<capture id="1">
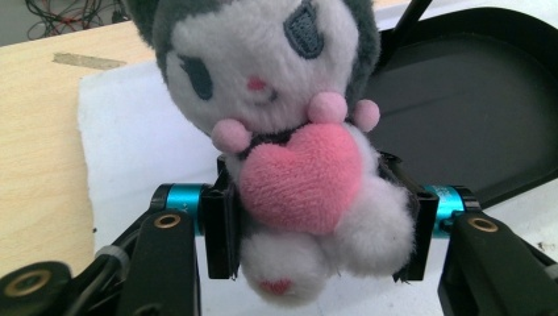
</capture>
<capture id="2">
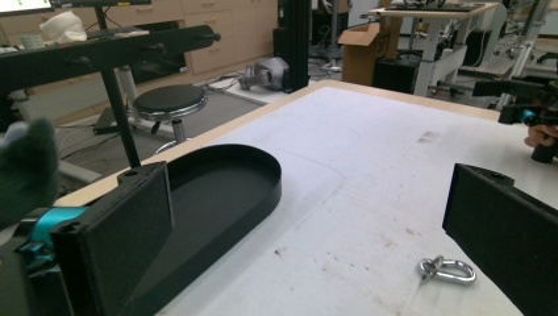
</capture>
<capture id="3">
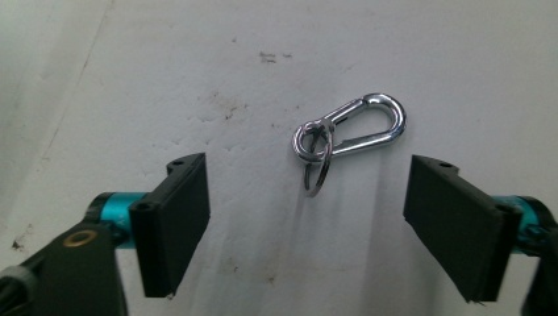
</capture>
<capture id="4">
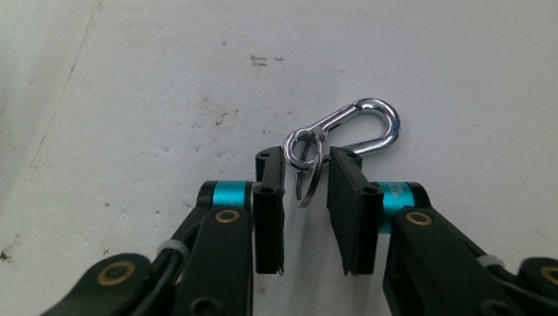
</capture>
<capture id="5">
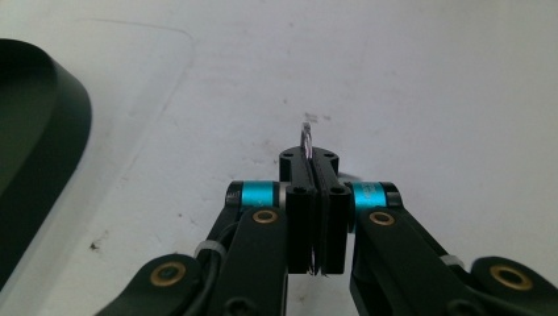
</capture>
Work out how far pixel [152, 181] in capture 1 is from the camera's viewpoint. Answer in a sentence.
The estimated depth of pixel [152, 181] in capture 1 from the camera is 21.3 centimeters.
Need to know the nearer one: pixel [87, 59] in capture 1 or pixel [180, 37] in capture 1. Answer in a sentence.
Comparing pixel [87, 59] in capture 1 and pixel [180, 37] in capture 1, the smaller distance from the camera belongs to pixel [180, 37] in capture 1.
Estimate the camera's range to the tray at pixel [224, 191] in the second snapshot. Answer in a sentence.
Seen from the camera, the tray at pixel [224, 191] in the second snapshot lies at a depth of 37.7 centimeters.
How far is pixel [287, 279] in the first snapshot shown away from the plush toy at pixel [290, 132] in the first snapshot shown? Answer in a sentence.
The direct distance between pixel [287, 279] in the first snapshot shown and the plush toy at pixel [290, 132] in the first snapshot shown works out to 4.2 centimeters.
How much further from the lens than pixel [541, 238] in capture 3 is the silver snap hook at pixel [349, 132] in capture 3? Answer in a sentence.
Subtracting the depth of pixel [541, 238] in capture 3 from that of the silver snap hook at pixel [349, 132] in capture 3 gives 6.0 centimeters.
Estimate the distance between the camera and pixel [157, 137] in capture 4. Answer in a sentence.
The distance between the lens and pixel [157, 137] in capture 4 is 13.4 centimeters.
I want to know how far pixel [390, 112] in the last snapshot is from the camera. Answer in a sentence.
The camera depth at pixel [390, 112] in the last snapshot is 17.0 centimeters.
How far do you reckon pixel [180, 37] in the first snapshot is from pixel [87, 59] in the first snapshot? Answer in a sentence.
Going straight from pixel [180, 37] in the first snapshot to pixel [87, 59] in the first snapshot covers 25.5 centimeters.
